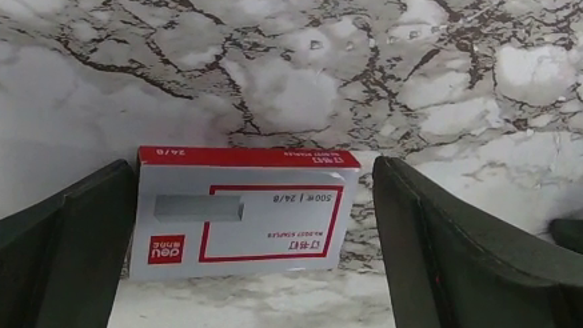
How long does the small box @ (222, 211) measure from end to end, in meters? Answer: approx. 0.066 m
